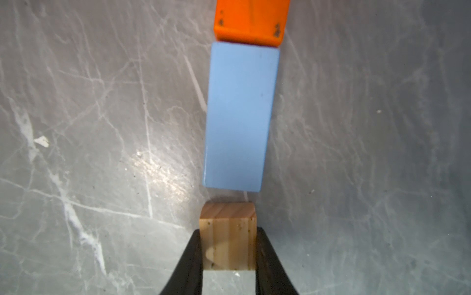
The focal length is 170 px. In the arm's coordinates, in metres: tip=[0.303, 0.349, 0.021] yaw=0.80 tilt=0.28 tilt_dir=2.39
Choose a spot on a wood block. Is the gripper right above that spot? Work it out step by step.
Wood block: at (227, 219)
Spot straight below the gripper: (231, 238)
Error right in the picture ≈ -0.002 m
Error up in the picture ≈ 0.016 m
Picture right, in the arm's axes = (cos(yaw), sin(yaw)) = (cos(0.80), sin(0.80)) = (0.697, 0.717)
Picture up, in the arm's axes = (-sin(yaw), cos(yaw)) = (-0.717, 0.697)
Move = error right * picture right + error up * picture up = -0.002 * (0.697, 0.717) + 0.016 * (-0.717, 0.697) = (-0.013, 0.010) m
New position = tip + move = (0.303, 0.349) + (-0.013, 0.010) = (0.290, 0.359) m
Distance to move = sqrt((-0.013)^2 + 0.010^2) = 0.016 m
Lined up (within 0.02 m)? 0.016 < 0.02, so yes
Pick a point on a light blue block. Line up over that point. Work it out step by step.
Light blue block: at (239, 114)
Spot straight below the gripper: (231, 238)
Error right in the picture ≈ 0.004 m
Error up in the picture ≈ 0.065 m
Picture right, in the arm's axes = (cos(yaw), sin(yaw)) = (cos(0.80), sin(0.80)) = (0.697, 0.717)
Picture up, in the arm's axes = (-sin(yaw), cos(yaw)) = (-0.717, 0.697)
Move = error right * picture right + error up * picture up = 0.004 * (0.697, 0.717) + 0.065 * (-0.717, 0.697) = (-0.044, 0.048) m
New position = tip + move = (0.303, 0.349) + (-0.044, 0.048) = (0.259, 0.397) m
Distance to move = sqrt((-0.044)^2 + 0.048^2) = 0.065 m
Lined up before moving (within 0.02 m)? 0.065 >= 0.02, so no
